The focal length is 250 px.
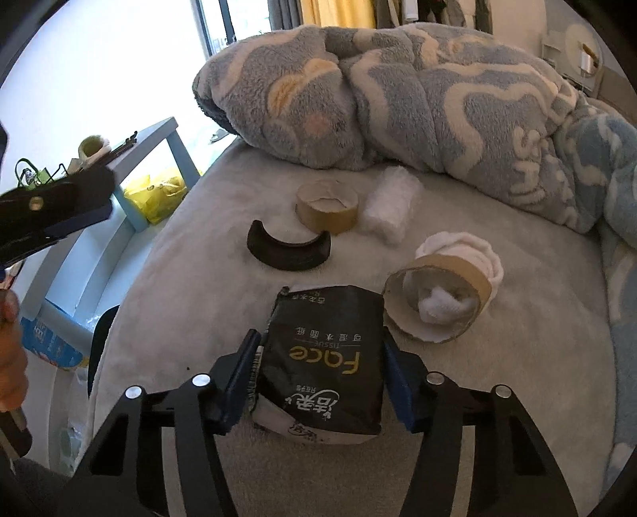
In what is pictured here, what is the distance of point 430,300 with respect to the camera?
0.11 m

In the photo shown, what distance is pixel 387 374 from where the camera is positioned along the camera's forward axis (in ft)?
0.31

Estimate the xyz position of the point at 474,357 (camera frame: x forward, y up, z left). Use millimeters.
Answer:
(107, -49, -86)

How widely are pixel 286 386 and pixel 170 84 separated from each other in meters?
1.88

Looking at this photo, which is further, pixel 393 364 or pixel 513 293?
pixel 513 293

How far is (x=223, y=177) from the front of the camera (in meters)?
0.24

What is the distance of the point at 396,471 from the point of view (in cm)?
7.6

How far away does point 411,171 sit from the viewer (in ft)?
0.73

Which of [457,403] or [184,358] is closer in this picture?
[457,403]

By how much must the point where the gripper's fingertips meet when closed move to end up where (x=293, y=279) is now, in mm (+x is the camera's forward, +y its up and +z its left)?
(19, 30, 16)

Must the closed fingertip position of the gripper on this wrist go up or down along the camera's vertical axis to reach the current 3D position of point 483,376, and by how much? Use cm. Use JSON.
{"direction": "down", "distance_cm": 2.1}

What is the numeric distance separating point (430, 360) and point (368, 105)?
20.1 centimetres

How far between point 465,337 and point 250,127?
230 mm

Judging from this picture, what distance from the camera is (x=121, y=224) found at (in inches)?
35.12

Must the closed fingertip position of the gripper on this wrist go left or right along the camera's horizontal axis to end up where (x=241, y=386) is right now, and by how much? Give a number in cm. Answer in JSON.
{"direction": "left", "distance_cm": 3.0}

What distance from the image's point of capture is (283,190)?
0.21 metres

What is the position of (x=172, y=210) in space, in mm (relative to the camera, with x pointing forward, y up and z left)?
(1004, 280, 700)

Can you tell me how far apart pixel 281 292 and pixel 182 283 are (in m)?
0.08

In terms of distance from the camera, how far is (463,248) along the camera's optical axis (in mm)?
112

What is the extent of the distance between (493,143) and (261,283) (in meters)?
0.22

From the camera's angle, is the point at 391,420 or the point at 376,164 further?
the point at 376,164

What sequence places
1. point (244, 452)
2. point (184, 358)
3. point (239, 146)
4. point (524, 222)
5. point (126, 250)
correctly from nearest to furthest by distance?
point (244, 452) → point (184, 358) → point (524, 222) → point (239, 146) → point (126, 250)

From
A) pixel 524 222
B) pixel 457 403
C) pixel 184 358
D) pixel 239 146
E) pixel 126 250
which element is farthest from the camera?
pixel 126 250

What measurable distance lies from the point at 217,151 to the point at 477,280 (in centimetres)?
166.8

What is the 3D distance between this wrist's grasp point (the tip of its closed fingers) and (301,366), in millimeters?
35

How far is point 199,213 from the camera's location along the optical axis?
0.664 ft

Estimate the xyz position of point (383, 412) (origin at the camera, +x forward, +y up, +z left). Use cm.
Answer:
(9.6, -6.6, -3.0)
